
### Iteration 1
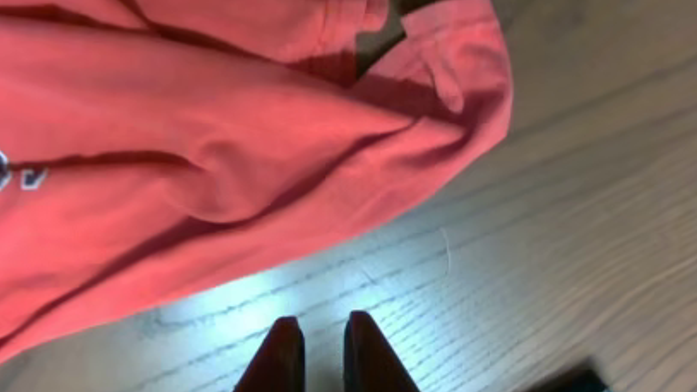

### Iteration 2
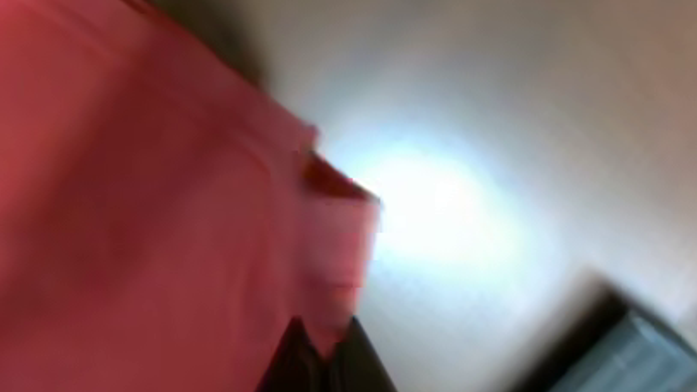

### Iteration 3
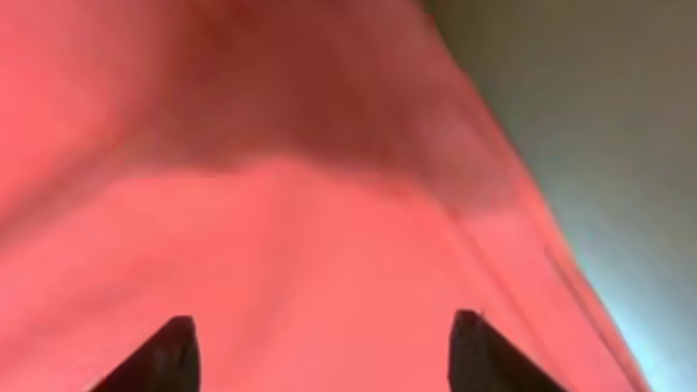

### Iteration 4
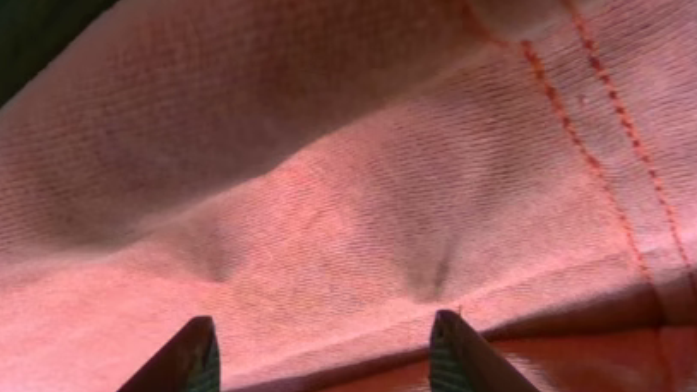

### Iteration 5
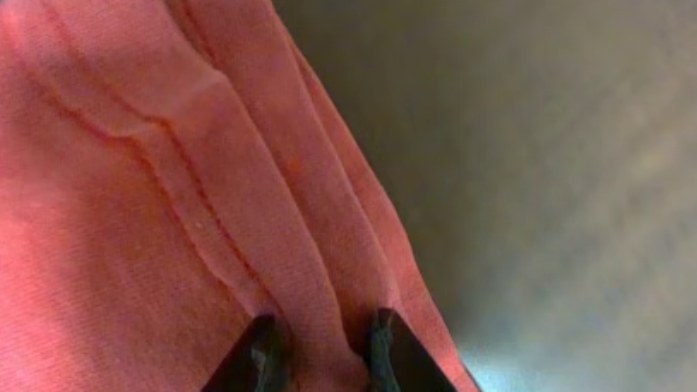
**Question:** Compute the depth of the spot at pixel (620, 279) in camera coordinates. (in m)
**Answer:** 0.11

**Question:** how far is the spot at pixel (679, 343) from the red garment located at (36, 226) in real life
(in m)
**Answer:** 0.12

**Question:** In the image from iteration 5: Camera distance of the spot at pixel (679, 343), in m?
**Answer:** 0.11

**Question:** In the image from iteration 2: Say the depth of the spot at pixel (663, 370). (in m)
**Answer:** 0.27

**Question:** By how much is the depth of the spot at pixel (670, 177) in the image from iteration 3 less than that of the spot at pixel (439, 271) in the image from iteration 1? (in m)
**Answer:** 0.22

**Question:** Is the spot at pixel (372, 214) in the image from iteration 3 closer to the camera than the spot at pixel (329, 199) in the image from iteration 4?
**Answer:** no

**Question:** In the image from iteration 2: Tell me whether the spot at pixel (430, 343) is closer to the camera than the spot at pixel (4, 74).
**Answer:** no

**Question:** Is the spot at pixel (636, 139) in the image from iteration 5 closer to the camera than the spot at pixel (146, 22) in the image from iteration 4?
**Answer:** no

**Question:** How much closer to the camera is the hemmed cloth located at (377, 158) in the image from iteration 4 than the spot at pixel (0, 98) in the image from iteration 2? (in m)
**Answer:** 0.08

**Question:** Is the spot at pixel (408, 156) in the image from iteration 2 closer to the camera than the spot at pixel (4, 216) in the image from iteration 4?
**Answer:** no

